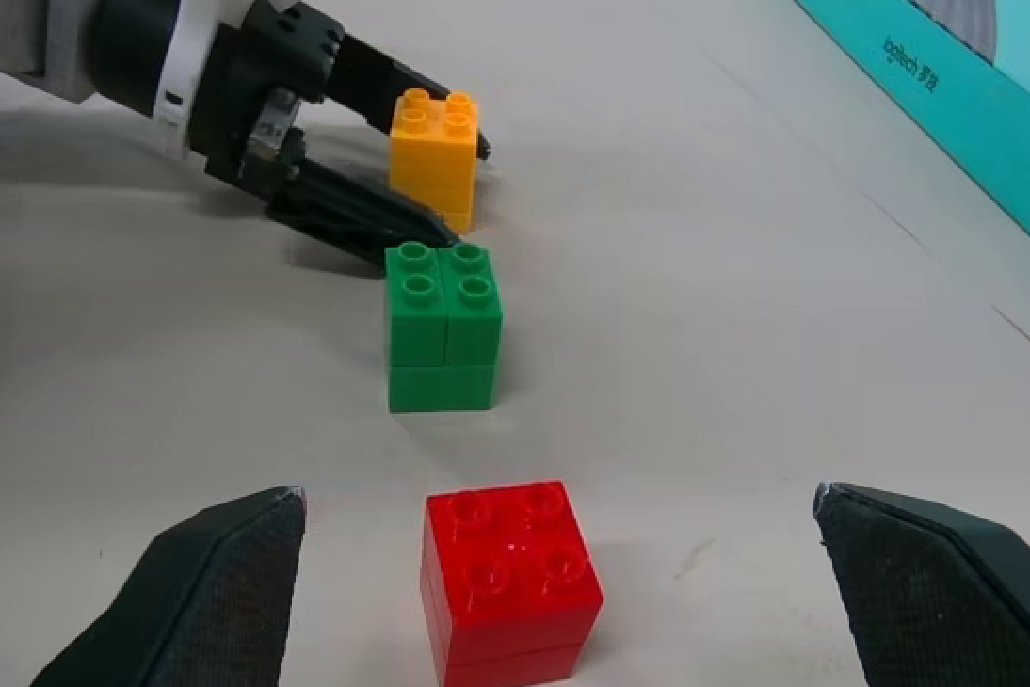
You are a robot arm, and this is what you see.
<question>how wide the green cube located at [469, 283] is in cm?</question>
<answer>1.5 cm</answer>
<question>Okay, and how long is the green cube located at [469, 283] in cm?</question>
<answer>3.6 cm</answer>
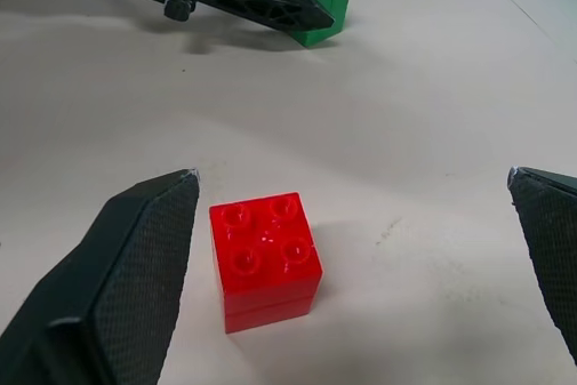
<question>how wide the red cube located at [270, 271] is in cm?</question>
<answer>3.0 cm</answer>
